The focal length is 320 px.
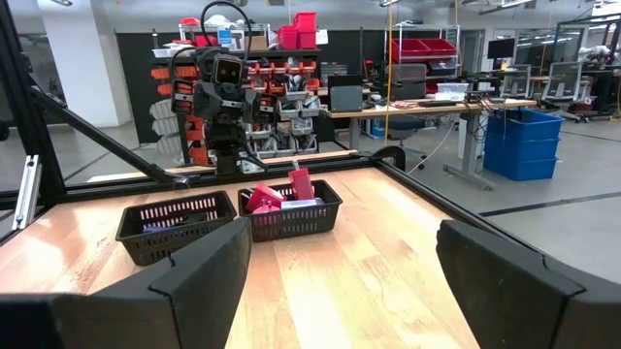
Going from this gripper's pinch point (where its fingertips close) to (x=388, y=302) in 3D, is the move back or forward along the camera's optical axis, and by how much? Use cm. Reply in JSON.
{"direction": "forward", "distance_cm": 22.6}

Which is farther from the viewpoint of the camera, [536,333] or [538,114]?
[538,114]

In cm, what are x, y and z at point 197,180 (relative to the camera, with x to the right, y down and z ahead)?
(-25.5, 1.0, 69.3)

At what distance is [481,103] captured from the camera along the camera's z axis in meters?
2.518

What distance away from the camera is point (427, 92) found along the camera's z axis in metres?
3.458

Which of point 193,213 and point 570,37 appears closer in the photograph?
point 193,213

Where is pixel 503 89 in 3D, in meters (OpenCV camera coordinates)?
(3.119, -1.420, 5.072)

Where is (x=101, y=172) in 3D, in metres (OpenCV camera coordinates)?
(-2.157, -0.044, 3.166)

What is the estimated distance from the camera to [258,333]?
30.1 centimetres

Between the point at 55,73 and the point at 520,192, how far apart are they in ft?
19.218

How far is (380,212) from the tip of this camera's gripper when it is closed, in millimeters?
453

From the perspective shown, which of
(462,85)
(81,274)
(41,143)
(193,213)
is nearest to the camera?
(81,274)

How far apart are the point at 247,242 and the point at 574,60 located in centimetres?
649.2

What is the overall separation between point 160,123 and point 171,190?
2504 millimetres

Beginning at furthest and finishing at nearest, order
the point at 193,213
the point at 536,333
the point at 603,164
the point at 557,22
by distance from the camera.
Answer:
1. the point at 557,22
2. the point at 603,164
3. the point at 193,213
4. the point at 536,333

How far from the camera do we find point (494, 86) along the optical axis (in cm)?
479.0

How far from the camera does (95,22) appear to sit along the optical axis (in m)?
4.191

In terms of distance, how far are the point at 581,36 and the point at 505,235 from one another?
241.61 inches

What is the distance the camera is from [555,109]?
4.985 m

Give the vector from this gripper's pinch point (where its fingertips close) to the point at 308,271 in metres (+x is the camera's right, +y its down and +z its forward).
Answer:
(-0.016, 0.102, 0.285)

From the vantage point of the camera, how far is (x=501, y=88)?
16.509 ft

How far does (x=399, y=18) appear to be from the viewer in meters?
4.633

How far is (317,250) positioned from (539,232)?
2.165 meters

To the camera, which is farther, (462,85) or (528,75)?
(528,75)

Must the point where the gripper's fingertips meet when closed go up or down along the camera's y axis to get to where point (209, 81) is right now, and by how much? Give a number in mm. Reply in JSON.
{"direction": "up", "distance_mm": 192}

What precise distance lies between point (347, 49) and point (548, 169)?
8.720ft

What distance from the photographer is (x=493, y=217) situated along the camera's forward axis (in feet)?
7.306
